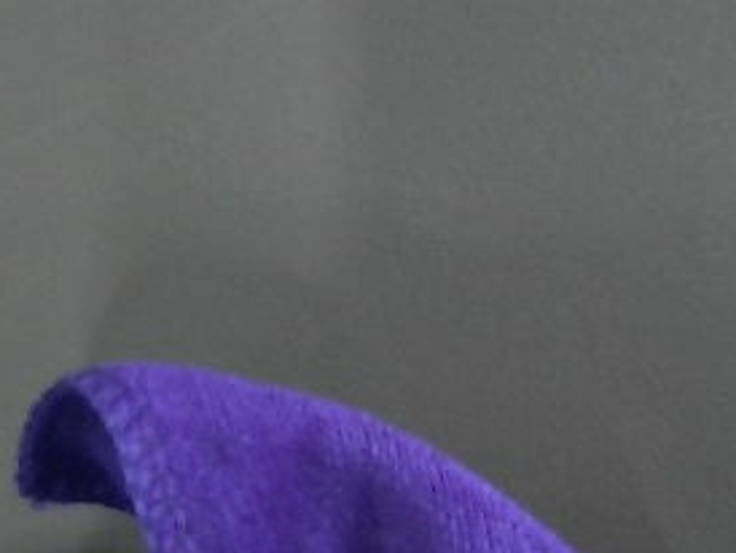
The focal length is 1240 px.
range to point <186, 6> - 21 cm.
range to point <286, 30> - 21 cm.
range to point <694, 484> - 20 cm.
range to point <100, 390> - 17 cm.
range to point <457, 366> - 20 cm.
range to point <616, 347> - 20 cm.
